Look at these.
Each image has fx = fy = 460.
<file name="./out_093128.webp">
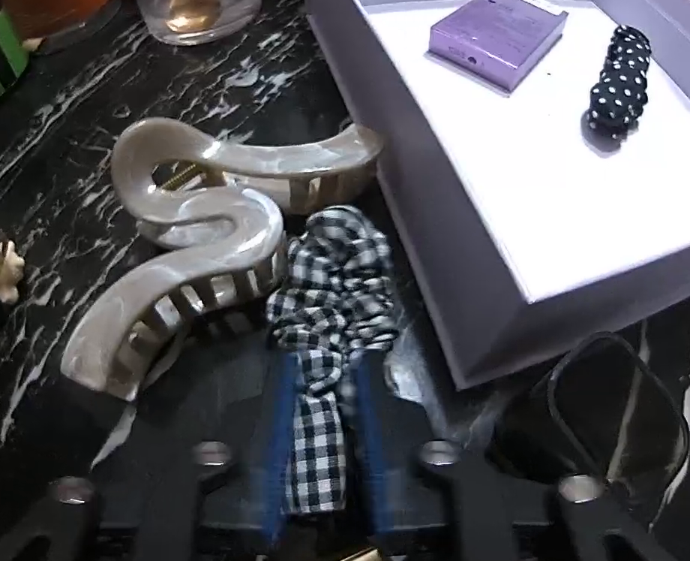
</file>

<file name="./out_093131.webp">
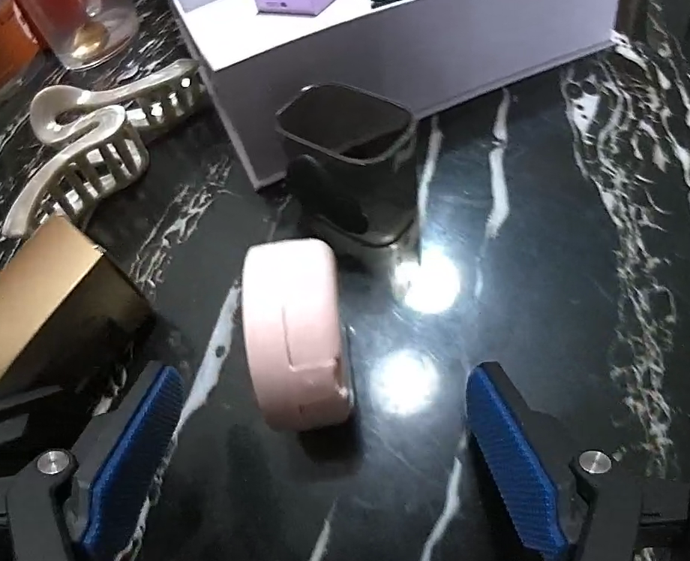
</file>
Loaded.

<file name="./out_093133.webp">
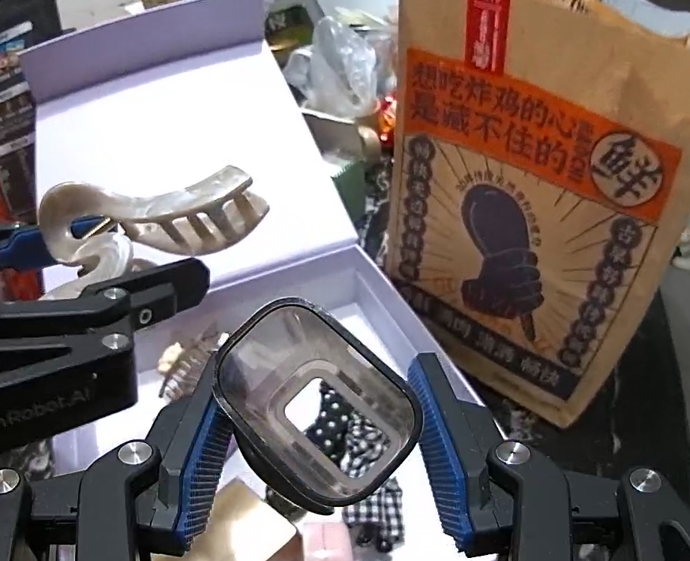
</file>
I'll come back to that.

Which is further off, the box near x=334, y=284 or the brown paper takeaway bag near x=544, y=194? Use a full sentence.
Between the box near x=334, y=284 and the brown paper takeaway bag near x=544, y=194, the greater distance from the camera belongs to the box.
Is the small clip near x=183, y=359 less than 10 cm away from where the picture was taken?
No.
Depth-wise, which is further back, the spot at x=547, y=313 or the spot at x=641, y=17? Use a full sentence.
Given the spot at x=547, y=313 and the spot at x=641, y=17, the farther one from the lens is the spot at x=641, y=17.
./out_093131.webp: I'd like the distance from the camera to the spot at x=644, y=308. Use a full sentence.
The camera sees the spot at x=644, y=308 at a depth of 13.5 cm.
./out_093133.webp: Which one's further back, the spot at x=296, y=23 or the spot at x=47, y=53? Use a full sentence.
Out of the spot at x=296, y=23 and the spot at x=47, y=53, the one further from the camera is the spot at x=296, y=23.
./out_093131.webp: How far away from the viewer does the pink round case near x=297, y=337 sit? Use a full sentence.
The pink round case near x=297, y=337 has a depth from the camera of 9.8 cm.
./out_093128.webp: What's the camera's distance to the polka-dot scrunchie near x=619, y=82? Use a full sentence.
Looking through the camera, the polka-dot scrunchie near x=619, y=82 is about 18.2 cm away.
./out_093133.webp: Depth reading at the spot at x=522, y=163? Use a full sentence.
Seen from the camera, the spot at x=522, y=163 lies at a depth of 19.8 cm.
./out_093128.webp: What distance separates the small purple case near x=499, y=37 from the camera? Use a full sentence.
Measured from the camera, the small purple case near x=499, y=37 is 20.4 cm away.
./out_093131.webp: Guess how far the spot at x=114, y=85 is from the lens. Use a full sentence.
Seen from the camera, the spot at x=114, y=85 lies at a depth of 26.5 cm.
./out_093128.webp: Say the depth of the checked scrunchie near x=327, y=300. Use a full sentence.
The distance from the camera to the checked scrunchie near x=327, y=300 comes out to 12.9 cm.
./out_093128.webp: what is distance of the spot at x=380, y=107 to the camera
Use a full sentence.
The depth of the spot at x=380, y=107 is 15.3 cm.
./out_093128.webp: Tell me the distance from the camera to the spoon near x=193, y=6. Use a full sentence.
The range from the camera to the spoon near x=193, y=6 is 20.3 cm.
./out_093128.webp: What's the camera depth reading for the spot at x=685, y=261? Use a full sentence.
Seen from the camera, the spot at x=685, y=261 lies at a depth of 11.0 cm.
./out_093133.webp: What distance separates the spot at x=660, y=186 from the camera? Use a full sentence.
Seen from the camera, the spot at x=660, y=186 lies at a depth of 15.4 cm.
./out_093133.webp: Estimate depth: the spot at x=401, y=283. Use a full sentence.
The estimated depth of the spot at x=401, y=283 from the camera is 30.2 cm.
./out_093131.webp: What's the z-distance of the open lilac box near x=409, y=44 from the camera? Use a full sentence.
The z-distance from the camera to the open lilac box near x=409, y=44 is 16.4 cm.
